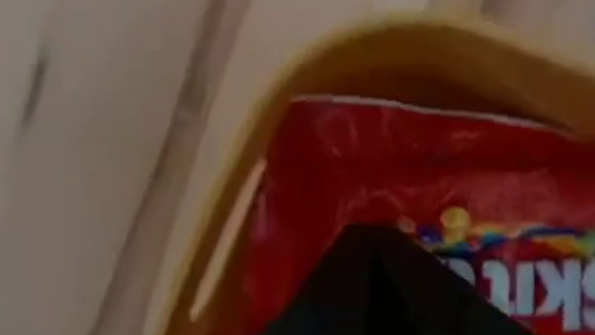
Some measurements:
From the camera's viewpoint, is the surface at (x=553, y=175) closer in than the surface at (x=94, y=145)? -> Yes.
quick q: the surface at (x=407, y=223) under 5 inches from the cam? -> Yes.
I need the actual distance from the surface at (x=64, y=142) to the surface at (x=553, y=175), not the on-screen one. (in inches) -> 4.7 inches.
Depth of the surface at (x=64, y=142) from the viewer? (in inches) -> 5.7 inches.
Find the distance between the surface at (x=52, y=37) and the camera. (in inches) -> 5.6 inches.
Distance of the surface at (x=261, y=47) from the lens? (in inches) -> 5.5 inches.
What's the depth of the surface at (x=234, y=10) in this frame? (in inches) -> 5.4 inches.
